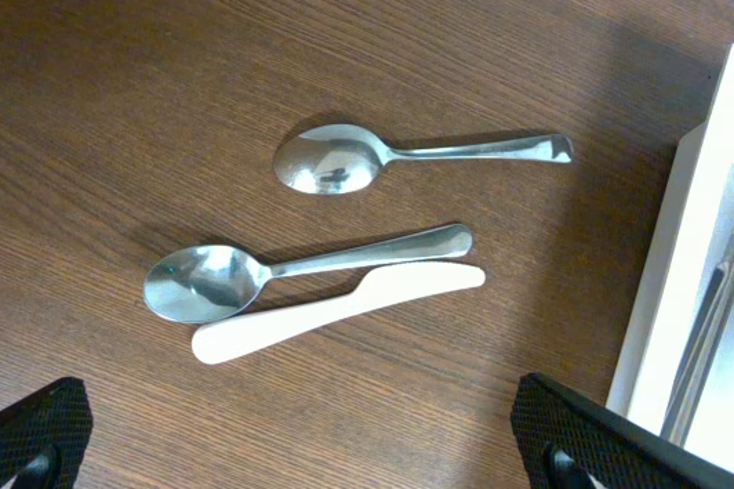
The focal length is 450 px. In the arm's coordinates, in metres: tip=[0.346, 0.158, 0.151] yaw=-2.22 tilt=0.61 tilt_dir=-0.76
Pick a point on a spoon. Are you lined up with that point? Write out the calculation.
Spoon: at (329, 162)
Spot straight below the gripper: (279, 343)
Error right in the image ≈ 0.027 m
Error up in the image ≈ 0.106 m
Image right, in the arm's axes = (cos(yaw), sin(yaw)) = (cos(-2.22), sin(-2.22)) = (-0.605, -0.797)
Image up, in the arm's axes = (-sin(yaw), cos(yaw)) = (0.797, -0.605)
Move = error right · image right + error up · image up = 0.027 · (-0.605, -0.797) + 0.106 · (0.797, -0.605) = (0.068, -0.086) m
New position = tip + move = (0.346, 0.158) + (0.068, -0.086) = (0.414, 0.072) m
Distance to move = √(0.068² + (-0.086)²) = 0.110 m
Lined up (within 0.02 m)? 0.110 ≥ 0.02, so no
